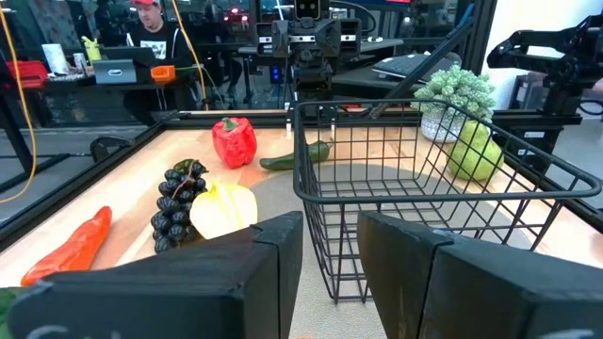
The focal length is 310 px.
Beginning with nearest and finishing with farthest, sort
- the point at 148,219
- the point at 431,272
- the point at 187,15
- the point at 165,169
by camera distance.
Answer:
the point at 431,272
the point at 148,219
the point at 165,169
the point at 187,15

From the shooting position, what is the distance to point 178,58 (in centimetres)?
221.5

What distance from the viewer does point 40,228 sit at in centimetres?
38.5

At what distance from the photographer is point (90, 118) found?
3.278 meters

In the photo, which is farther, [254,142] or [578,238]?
[254,142]

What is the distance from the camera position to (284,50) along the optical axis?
528mm

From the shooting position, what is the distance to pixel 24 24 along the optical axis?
2.721 m

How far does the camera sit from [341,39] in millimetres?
552

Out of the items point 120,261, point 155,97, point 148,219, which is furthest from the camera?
point 155,97

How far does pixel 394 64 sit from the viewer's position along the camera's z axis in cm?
83.4

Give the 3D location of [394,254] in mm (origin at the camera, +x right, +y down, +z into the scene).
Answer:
(23, 21, 77)

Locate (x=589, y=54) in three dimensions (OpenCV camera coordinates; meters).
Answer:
(0.581, -0.242, 0.616)

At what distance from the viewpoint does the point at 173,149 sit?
65.5cm

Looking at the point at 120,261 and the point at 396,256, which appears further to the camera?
the point at 120,261

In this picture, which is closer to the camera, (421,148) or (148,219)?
(148,219)

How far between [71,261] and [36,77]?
9.278 feet

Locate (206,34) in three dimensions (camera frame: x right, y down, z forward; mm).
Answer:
(-863, -1232, 2696)

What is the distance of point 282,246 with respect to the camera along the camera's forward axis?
0.222 feet

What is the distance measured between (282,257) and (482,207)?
448mm

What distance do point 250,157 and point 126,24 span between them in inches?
106.16

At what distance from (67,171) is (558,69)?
10.644 ft

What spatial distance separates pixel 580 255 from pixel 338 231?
27.0 centimetres

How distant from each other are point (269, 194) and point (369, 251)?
1.262 feet
